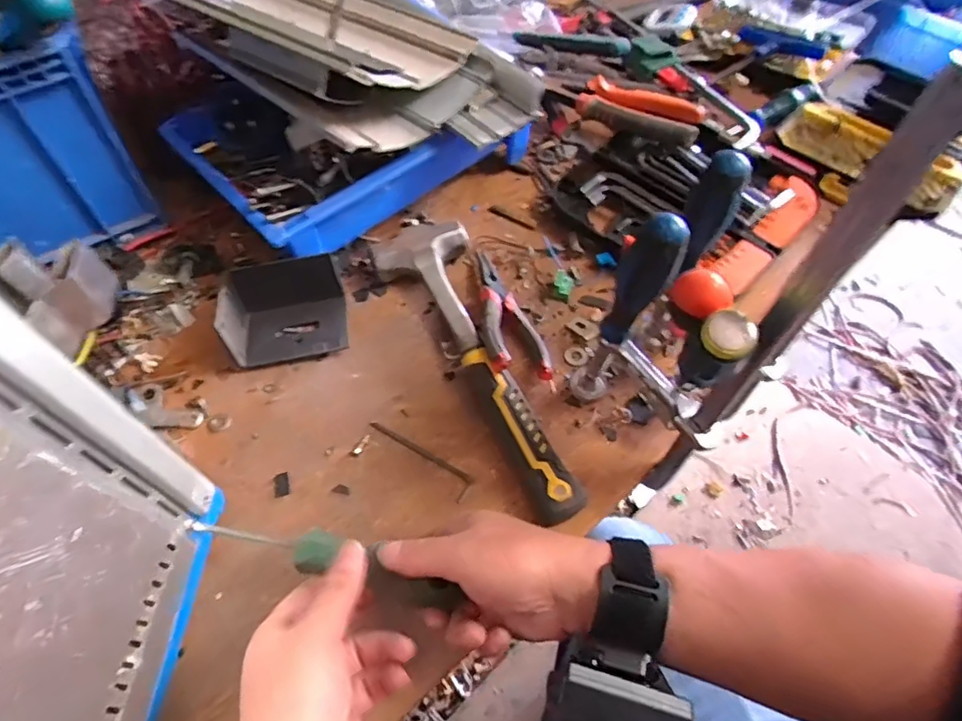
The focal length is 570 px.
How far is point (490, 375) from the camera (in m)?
0.46
